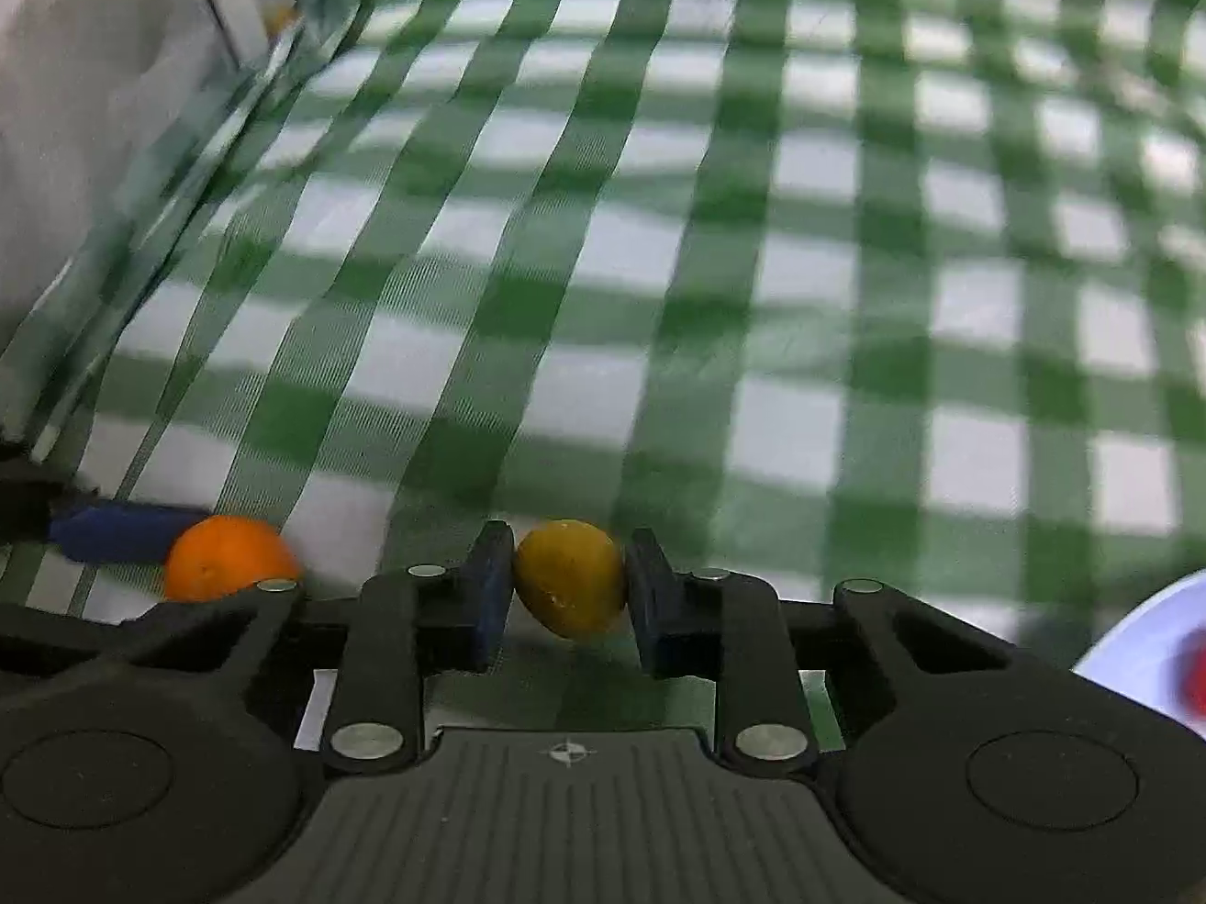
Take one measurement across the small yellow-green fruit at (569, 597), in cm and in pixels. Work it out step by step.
Actual span: about 2.6 cm
Edge pixels: (569, 519), (569, 640)
Span in pixels = 640 - 519 = 121 px
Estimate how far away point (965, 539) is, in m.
0.171
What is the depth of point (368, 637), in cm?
8.0
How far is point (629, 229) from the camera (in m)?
0.239
